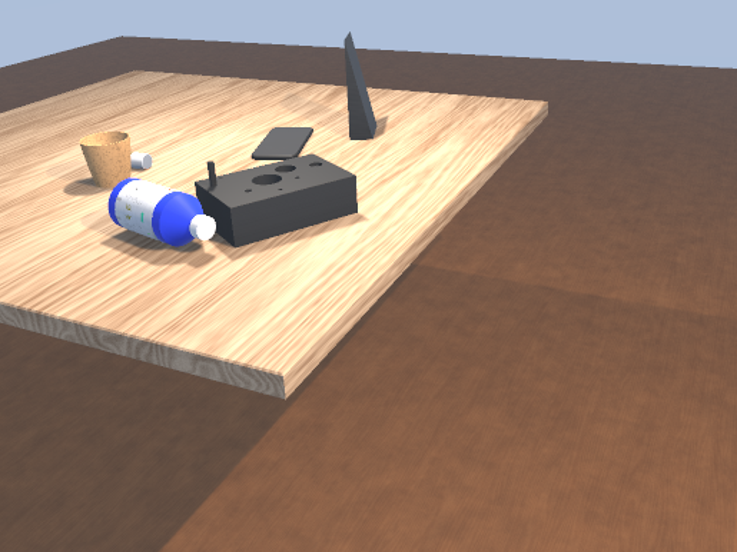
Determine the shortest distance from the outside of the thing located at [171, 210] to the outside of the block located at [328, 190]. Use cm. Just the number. 1.4
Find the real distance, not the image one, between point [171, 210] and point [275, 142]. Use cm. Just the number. 42.0
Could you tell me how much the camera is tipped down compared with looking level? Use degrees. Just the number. 28
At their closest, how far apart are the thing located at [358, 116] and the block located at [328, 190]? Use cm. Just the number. 23.5
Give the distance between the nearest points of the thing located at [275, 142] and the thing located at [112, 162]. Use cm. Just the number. 19.2
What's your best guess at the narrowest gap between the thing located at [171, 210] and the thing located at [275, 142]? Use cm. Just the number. 25.5
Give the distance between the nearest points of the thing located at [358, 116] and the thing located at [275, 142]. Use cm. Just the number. 7.2
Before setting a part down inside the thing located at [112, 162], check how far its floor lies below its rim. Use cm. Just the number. 6.3
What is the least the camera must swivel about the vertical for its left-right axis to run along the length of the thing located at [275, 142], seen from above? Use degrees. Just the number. 83
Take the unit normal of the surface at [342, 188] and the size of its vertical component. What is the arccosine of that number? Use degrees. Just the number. 89
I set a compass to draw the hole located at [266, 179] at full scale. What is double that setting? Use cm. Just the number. 4.1
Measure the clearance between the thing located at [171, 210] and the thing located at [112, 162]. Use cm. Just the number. 14.9
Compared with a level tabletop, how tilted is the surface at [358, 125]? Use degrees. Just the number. 89
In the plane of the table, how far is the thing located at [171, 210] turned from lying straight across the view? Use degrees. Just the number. 38
